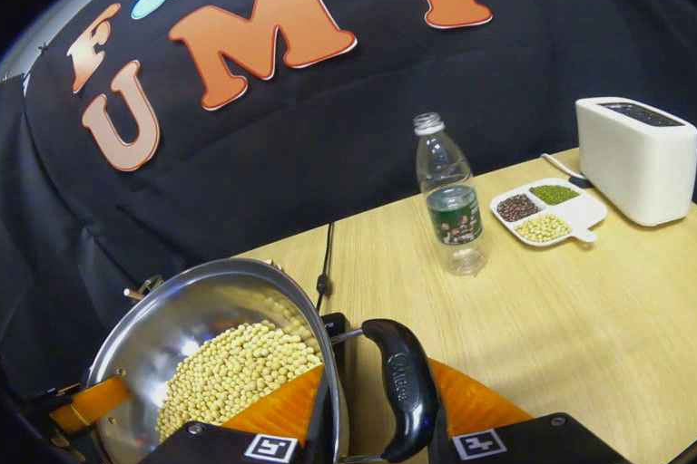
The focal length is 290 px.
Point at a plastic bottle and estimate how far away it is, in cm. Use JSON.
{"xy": [443, 166], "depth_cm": 28.6}
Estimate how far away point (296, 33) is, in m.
0.422
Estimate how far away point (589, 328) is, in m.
0.222
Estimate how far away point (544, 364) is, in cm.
21.7
